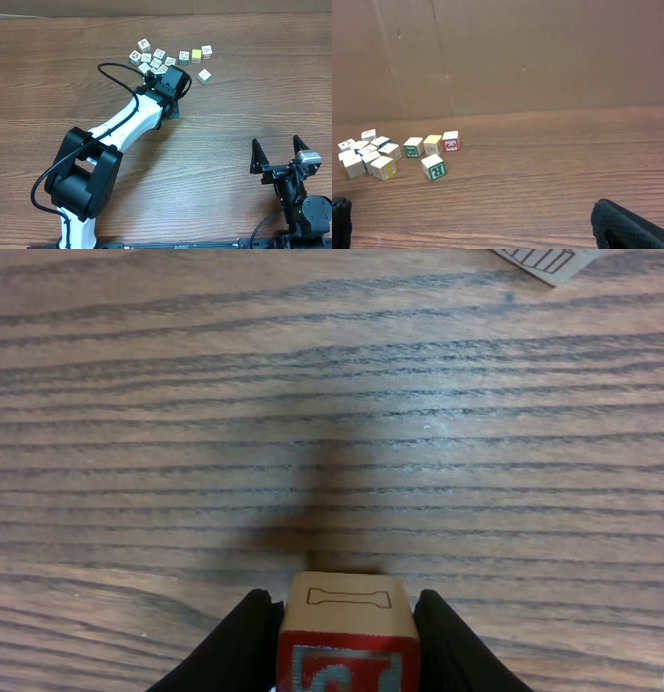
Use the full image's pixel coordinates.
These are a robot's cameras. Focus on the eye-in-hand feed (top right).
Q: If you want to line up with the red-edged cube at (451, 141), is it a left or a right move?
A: left
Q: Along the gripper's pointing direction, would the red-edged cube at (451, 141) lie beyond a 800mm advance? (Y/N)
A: N
